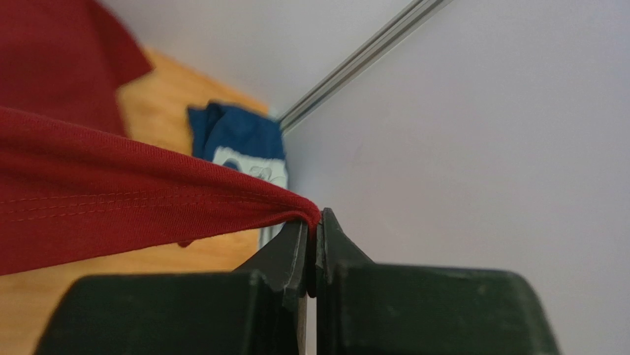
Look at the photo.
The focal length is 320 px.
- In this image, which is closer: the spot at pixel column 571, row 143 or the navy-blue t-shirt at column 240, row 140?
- the spot at pixel column 571, row 143
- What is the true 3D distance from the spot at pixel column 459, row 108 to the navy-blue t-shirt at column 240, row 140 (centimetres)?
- approximately 38.9 cm
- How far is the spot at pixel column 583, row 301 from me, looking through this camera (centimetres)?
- approximately 27.2 cm
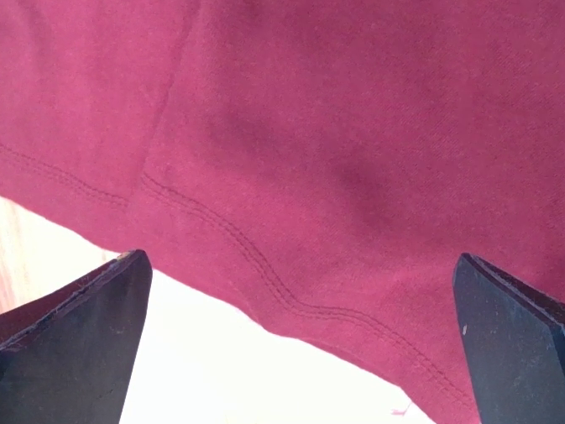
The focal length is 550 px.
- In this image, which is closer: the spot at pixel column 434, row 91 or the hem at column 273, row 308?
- the spot at pixel column 434, row 91
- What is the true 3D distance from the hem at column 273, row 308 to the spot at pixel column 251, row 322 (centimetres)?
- approximately 2.5 cm
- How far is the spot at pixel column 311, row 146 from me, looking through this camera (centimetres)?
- approximately 18.6 cm
